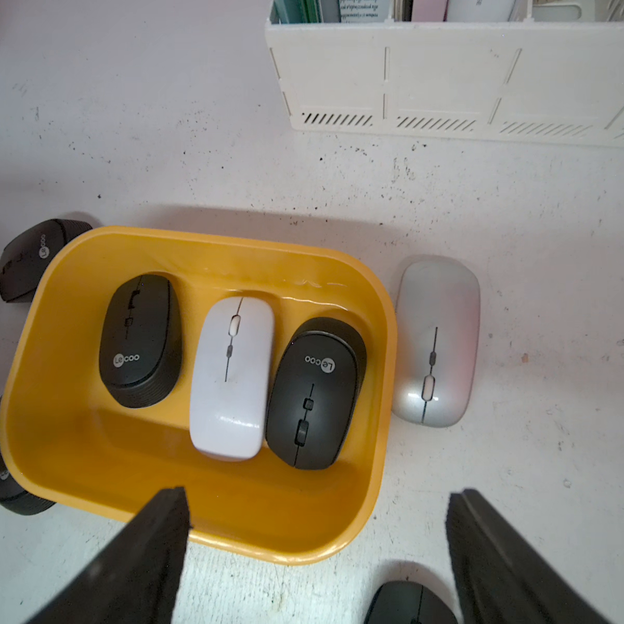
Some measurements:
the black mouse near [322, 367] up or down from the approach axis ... Down.
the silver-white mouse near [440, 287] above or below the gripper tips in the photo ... Above.
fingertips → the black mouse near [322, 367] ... 142 millimeters.
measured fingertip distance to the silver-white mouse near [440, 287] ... 191 millimeters.
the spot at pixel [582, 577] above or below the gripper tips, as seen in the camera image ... Below.
